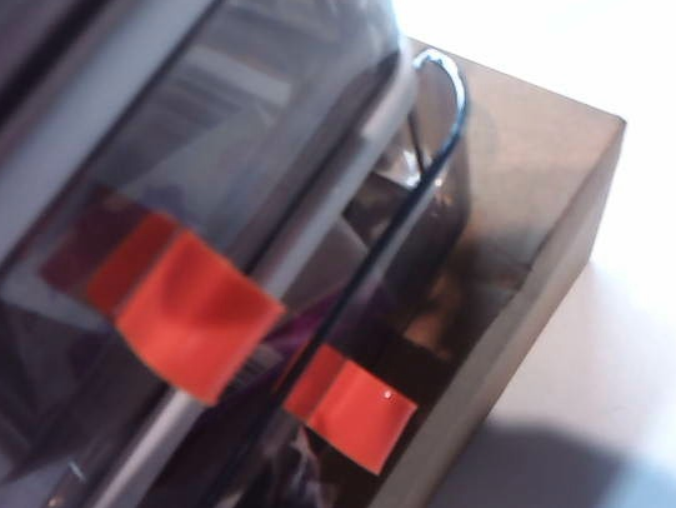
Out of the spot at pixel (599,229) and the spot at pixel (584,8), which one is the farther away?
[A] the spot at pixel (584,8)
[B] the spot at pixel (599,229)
A

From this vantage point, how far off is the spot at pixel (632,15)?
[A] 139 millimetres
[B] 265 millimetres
B

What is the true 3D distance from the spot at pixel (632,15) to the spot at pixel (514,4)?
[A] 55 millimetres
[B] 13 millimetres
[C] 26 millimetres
A

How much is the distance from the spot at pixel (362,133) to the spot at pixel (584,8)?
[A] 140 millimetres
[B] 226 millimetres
B

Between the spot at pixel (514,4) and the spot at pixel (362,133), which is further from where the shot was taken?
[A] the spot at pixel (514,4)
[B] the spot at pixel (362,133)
A

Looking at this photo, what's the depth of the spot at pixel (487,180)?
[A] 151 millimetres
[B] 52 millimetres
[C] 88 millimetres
A

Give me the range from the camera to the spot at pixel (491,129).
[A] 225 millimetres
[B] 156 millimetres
B

